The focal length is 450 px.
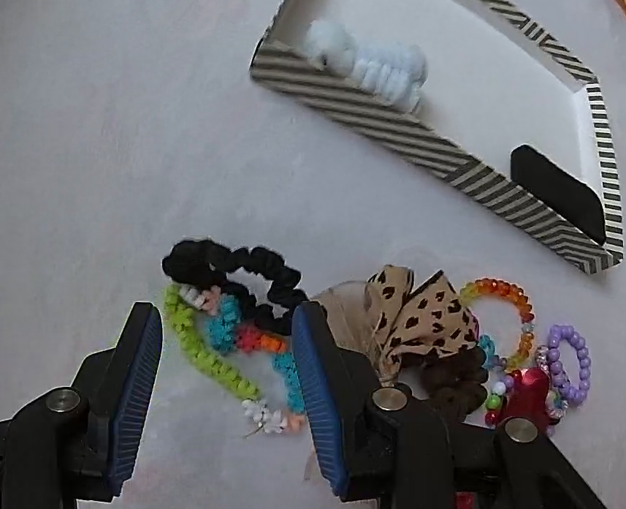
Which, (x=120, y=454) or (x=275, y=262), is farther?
(x=275, y=262)

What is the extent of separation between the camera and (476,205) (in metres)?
0.31

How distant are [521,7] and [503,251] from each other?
1.010 ft

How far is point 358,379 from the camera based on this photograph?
0.309 ft

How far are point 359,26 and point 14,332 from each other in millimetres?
308

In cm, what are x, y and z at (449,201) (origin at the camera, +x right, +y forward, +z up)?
(9.4, 29.5, 3.4)

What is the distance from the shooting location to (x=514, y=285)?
29.0cm

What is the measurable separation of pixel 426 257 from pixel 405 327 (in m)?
0.07

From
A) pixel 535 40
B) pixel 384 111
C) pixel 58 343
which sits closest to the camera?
pixel 58 343

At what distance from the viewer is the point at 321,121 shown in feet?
0.89

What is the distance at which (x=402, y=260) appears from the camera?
0.27 meters

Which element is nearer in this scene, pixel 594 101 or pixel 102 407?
pixel 102 407

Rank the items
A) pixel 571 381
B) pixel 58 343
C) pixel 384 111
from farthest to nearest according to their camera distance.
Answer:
pixel 571 381 → pixel 384 111 → pixel 58 343

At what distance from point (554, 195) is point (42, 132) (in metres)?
0.34

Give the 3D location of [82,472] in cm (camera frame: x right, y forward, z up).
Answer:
(-3.7, 6.3, -3.9)

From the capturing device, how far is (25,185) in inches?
7.46

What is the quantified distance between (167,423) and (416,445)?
15.2cm

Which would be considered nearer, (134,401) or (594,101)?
(134,401)

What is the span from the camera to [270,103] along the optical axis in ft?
0.85

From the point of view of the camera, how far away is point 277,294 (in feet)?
0.63

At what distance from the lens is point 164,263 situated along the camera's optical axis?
18.2cm

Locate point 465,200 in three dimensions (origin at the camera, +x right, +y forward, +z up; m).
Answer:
(0.108, 0.302, 0.035)

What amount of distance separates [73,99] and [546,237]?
33.7cm
